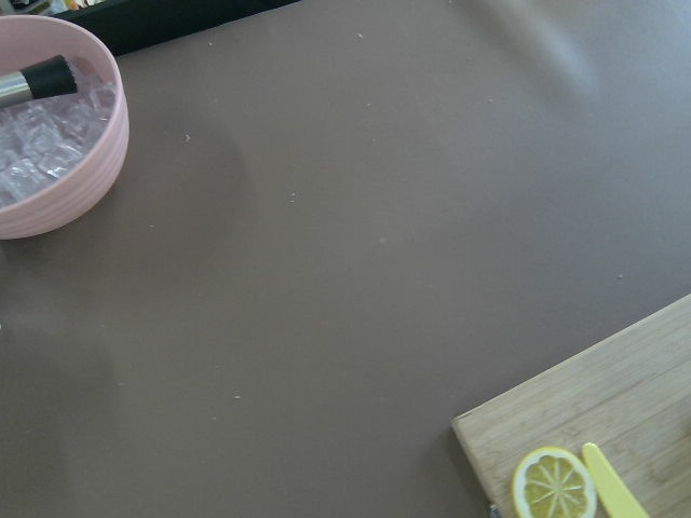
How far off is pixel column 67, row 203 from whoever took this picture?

About 38.5 centimetres.

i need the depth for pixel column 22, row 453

About 36.5 centimetres.

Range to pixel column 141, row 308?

About 41.4 centimetres.

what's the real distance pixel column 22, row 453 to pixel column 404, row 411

About 28.4 centimetres.

